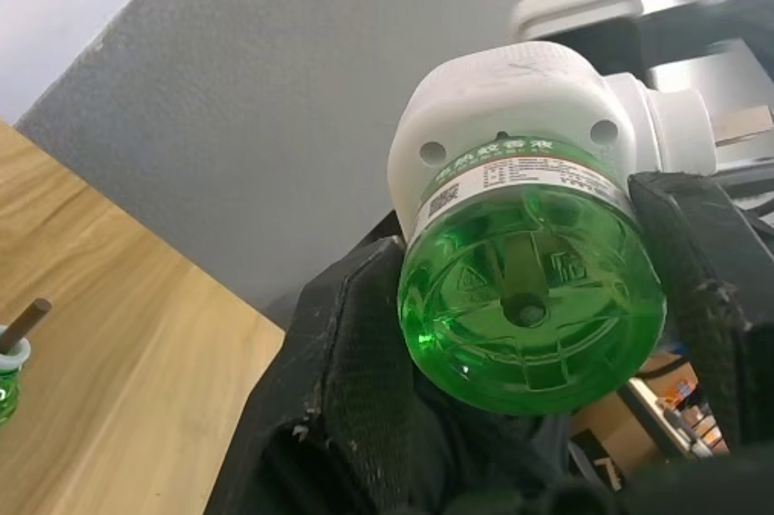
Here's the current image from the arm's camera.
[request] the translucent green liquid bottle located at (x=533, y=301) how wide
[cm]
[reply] ~4.1 cm
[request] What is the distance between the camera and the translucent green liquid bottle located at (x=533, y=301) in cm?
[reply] ~10.0 cm
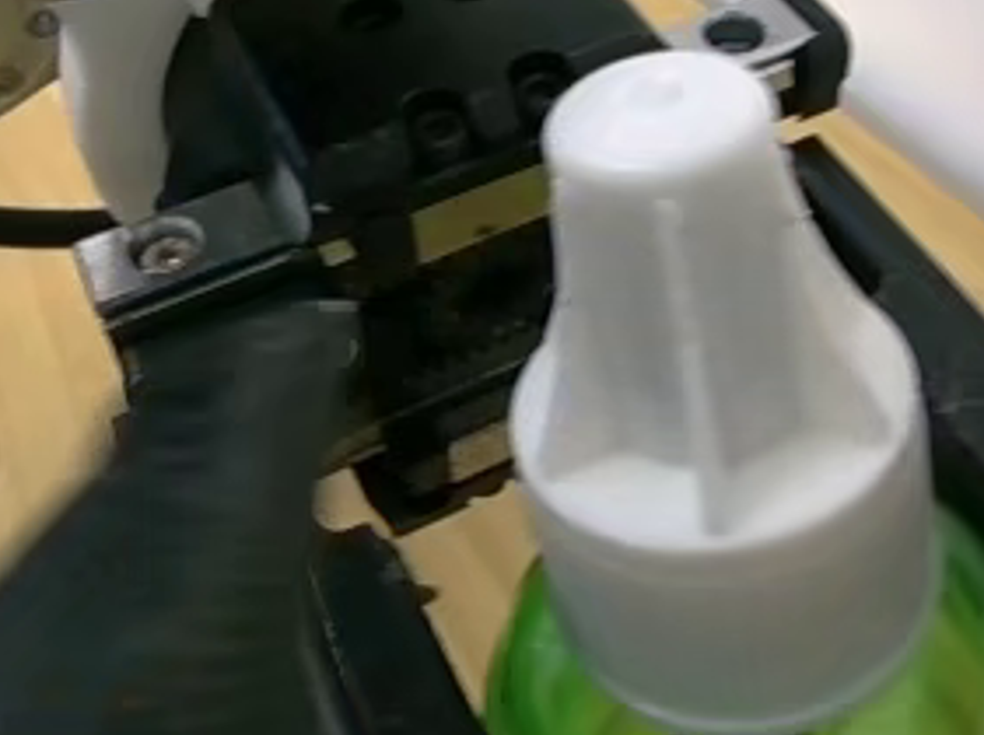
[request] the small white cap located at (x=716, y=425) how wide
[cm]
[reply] ~2.5 cm
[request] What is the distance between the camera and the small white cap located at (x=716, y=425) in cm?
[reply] ~8.2 cm
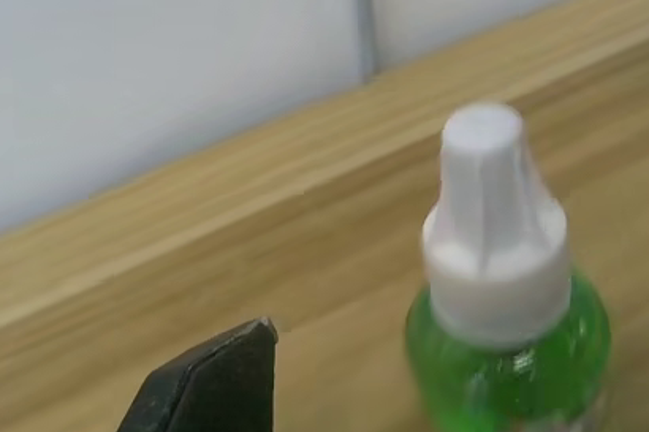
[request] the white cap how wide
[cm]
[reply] ~2.3 cm
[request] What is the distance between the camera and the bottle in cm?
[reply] ~10.7 cm
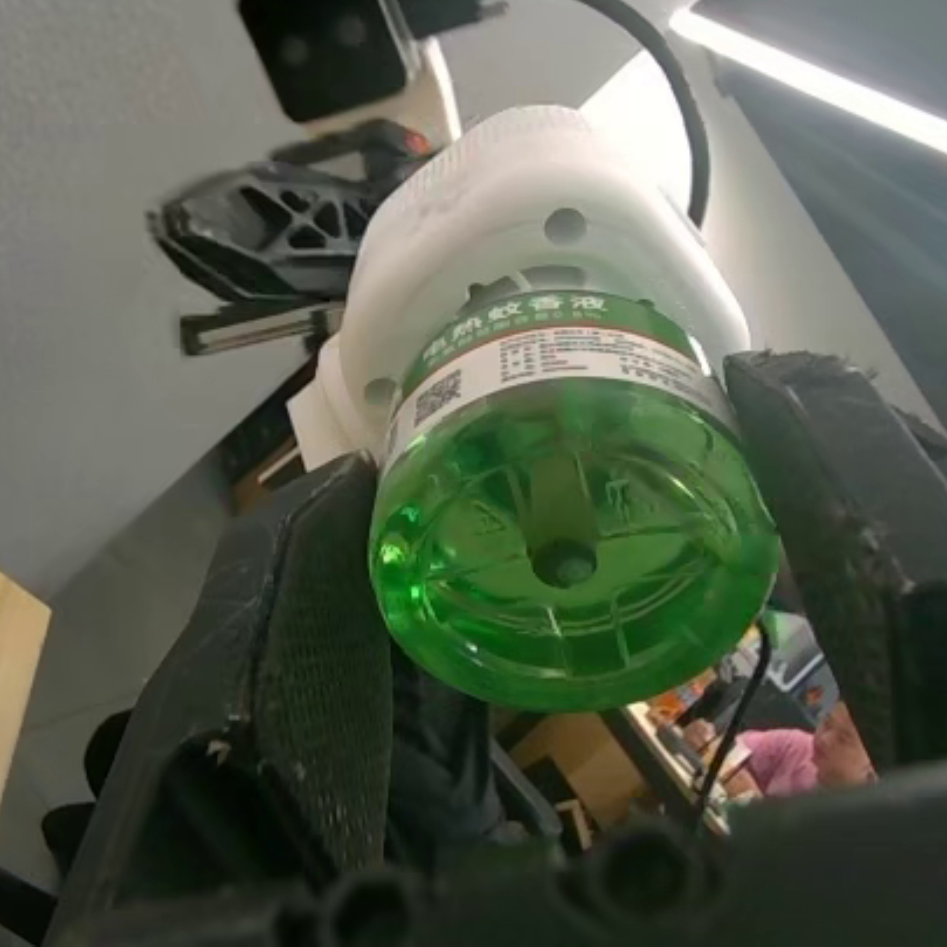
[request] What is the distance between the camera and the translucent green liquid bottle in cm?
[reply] ~9.9 cm
